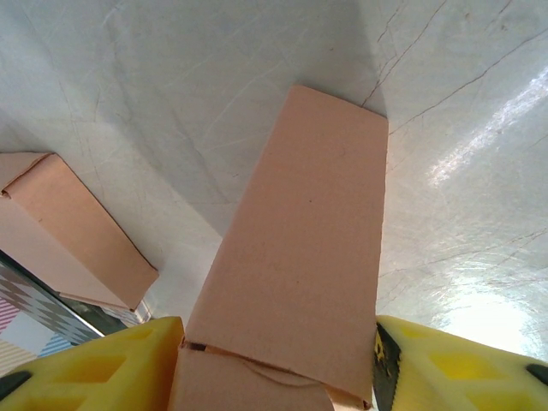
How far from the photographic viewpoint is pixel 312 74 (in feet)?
0.42

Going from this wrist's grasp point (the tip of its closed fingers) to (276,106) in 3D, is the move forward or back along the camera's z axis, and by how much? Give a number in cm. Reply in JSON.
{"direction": "forward", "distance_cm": 5.1}

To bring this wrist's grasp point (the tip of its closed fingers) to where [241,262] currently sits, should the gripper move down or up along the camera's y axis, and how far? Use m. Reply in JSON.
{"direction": "up", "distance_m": 0.021}

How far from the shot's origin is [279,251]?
87mm

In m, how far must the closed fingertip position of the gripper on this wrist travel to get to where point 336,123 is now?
0.07

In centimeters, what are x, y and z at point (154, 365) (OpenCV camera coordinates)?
(-2.4, 3.3, 7.0)

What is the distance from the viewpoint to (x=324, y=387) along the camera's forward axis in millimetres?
70

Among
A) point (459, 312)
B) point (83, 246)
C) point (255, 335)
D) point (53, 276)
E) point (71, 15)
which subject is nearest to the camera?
point (255, 335)

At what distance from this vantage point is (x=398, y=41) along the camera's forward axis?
110mm

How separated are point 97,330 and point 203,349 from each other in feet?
1.47

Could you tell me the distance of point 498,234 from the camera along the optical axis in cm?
15.5

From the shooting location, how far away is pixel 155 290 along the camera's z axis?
14.58 inches

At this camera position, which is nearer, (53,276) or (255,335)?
(255,335)

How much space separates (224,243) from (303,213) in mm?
24

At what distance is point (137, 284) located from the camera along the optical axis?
305mm

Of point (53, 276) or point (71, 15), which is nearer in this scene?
point (71, 15)

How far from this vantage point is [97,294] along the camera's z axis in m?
0.30

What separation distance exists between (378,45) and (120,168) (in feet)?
0.56

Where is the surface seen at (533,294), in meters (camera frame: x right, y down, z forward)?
(0.140, 0.047, 0.177)

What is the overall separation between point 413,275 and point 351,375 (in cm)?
14.4

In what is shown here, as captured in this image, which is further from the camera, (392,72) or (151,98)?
(151,98)

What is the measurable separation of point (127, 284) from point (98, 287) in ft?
0.07

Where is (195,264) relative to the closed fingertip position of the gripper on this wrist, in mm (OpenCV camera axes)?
(-65, 14, 193)

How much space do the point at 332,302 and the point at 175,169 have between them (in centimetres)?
14.5

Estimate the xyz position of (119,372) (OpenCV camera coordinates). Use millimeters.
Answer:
(-28, 31, 63)

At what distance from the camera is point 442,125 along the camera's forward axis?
12.6cm

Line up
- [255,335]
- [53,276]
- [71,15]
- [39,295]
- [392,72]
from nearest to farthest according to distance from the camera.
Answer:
[255,335], [392,72], [71,15], [53,276], [39,295]
